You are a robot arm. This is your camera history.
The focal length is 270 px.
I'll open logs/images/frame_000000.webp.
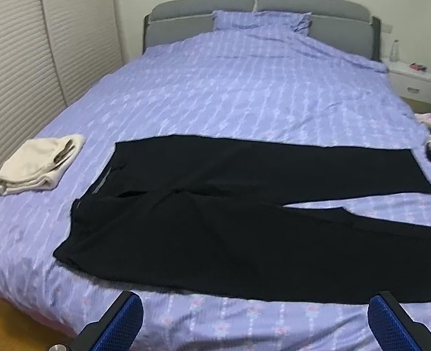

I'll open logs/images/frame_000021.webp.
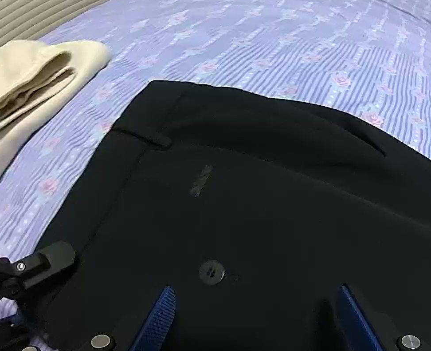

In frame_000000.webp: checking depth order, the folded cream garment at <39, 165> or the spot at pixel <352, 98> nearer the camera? folded cream garment at <39, 165>
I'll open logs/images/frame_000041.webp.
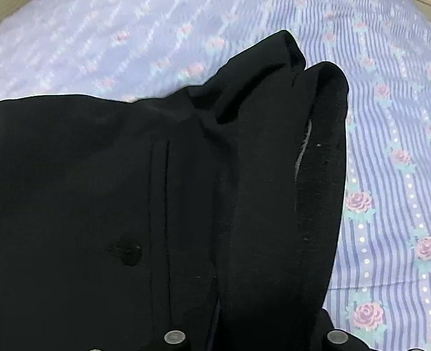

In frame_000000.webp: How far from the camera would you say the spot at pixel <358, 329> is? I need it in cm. 36.7
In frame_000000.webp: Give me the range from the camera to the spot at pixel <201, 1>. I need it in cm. 193.1
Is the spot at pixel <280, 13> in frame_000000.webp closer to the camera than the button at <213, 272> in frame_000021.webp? no
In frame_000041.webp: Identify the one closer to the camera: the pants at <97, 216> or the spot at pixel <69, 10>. pants at <97, 216>
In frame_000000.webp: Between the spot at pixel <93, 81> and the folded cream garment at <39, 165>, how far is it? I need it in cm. 176.4
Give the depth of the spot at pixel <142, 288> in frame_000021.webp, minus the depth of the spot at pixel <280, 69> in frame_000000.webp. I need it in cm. -116.4
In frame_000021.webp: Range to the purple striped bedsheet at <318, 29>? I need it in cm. 40.2
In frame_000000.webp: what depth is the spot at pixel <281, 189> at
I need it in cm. 62.4
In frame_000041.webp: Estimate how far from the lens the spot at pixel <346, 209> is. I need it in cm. 18.6
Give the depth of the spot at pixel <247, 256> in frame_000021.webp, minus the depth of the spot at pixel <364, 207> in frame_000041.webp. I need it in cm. -2.5
